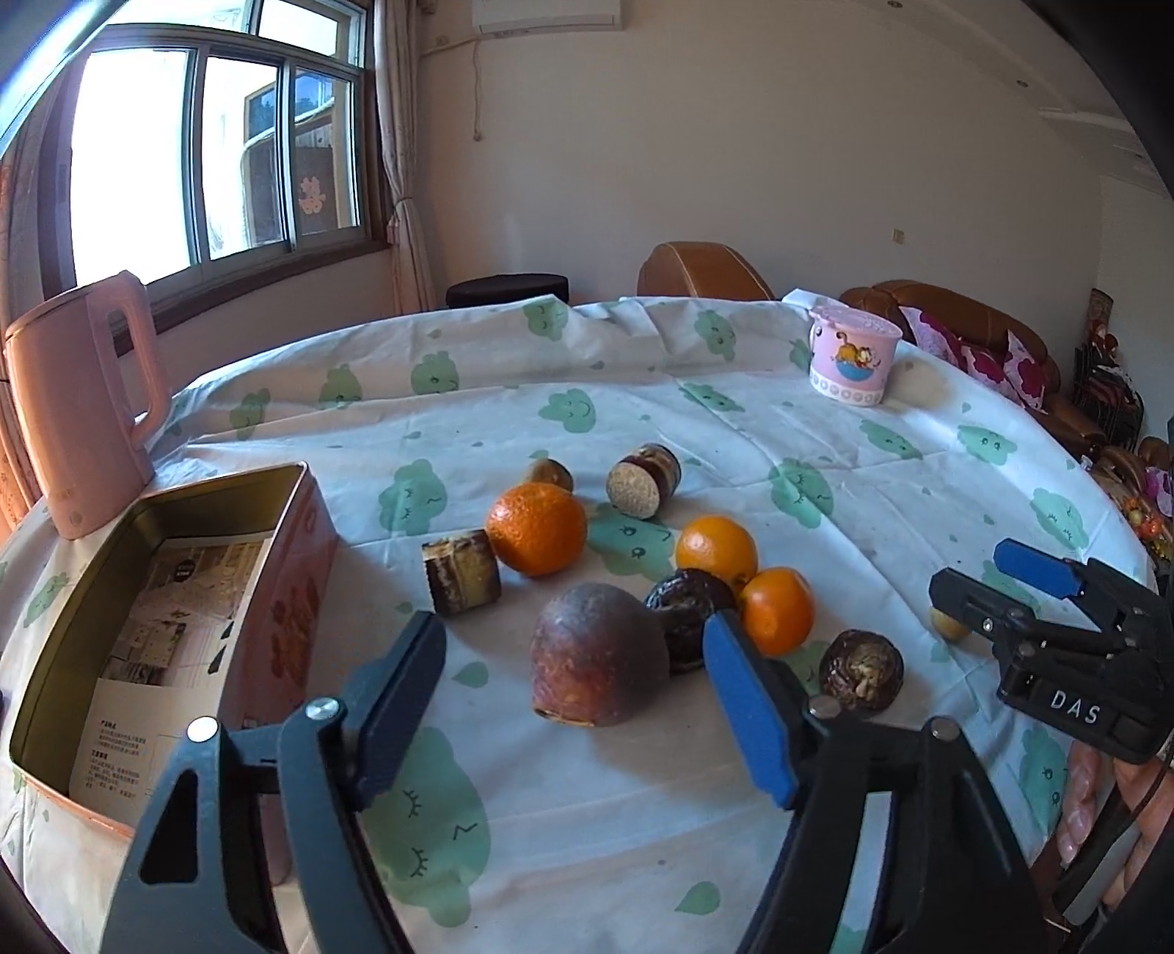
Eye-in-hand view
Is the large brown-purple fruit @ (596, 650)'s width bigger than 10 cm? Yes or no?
No
